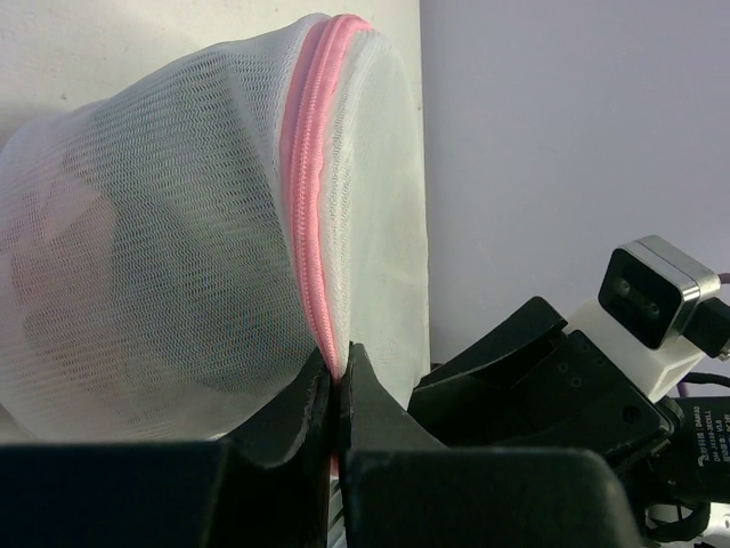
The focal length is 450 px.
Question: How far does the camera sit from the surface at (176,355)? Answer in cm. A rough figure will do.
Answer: Approximately 14 cm.

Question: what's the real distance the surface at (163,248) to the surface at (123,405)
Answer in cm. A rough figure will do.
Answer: Approximately 6 cm.

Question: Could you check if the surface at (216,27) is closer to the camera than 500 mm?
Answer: Yes.

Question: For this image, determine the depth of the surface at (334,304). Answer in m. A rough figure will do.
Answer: The surface at (334,304) sits about 0.11 m away.

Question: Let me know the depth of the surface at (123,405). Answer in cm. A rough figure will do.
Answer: Maybe 15 cm.

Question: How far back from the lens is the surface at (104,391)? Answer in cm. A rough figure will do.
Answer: Approximately 15 cm.

